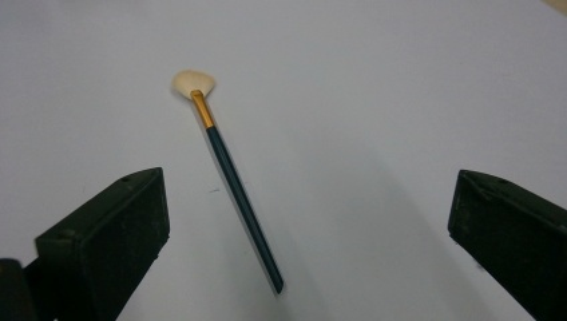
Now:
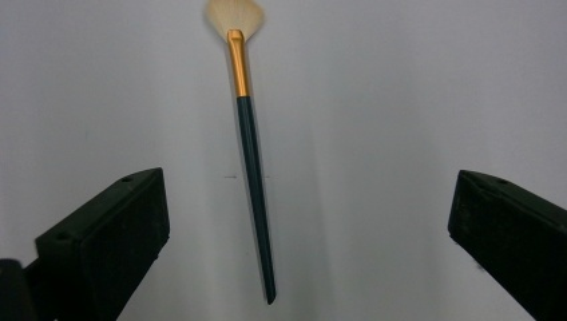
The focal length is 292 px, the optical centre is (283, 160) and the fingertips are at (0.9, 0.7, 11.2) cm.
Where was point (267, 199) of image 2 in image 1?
[250, 201]
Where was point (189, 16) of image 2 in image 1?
[160, 91]
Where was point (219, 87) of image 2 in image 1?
[191, 129]
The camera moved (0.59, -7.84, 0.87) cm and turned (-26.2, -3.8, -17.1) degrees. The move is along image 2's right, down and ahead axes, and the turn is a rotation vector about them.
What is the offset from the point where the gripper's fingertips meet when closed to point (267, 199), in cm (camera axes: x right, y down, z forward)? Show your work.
Same point in image 1: (250, 201)
Lens distortion: small
Corrected for the turn = (250, 201) rotated by (26.2, 3.8, 17.1) degrees = (278, 57)
Parallax in y = 57 − 199 = -142 px
Pixels from centre = 57 − 160 = -103 px
Depth = (focal length × move down − pixels from centre × move ahead) / parallax = (292 × (-7.84) − (-103) × 0.87) / (-142) = (-2289.28 − (-89.61)) / (-142) = -2199.67 / (-142) = 15.5 cm
Right of the camera = (x − centre x) × depth / focal length = (267 − 283) × 15.5 / 292 = -0.8 cm
Down from the camera = (y − centre y) × depth / focal length = (199 − 160) × 15.5 / 292 = 2.1 cm
Offset = (right, down, depth) − fingertips = (-0.8, 2.1, 15.5) − (0.9, 0.7, 11.2) = (-1.7, 1.4, 4.3) cm
If I closed now, would that point be between the fingertips? no
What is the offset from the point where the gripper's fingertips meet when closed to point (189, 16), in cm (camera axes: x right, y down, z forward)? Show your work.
Same point in image 1: (160, 91)
Lens distortion: small
Corrected for the turn = (160, 91) rotated by (26.2, 3.8, 17.1) degrees = (206, -118)
Parallax in y = -118 − 16 = -134 px
Pixels from centre = -118 − 160 = -278 px
Depth = (focal length × move down − pixels from centre × move ahead) / parallax = (292 × (-7.84) − (-278) × 0.87) / (-134) = (-2289.28 − (-241.86)) / (-134) = -2047.42 / (-134) = 15.3 cm
Right of the camera = (x − centre x) × depth / focal length = (189 − 283) × 15.3 / 292 = -4.9 cm
Down from the camera = (y − centre y) × depth / focal length = (16 − 160) × 15.3 / 292 = -7.5 cm
Offset = (right, down, depth) − fingertips = (-4.9, -7.5, 15.3) − (0.9, 0.7, 11.2) = (-5.8, -8.2, 4.1) cm
If I closed now, would that point be between the fingertips? no
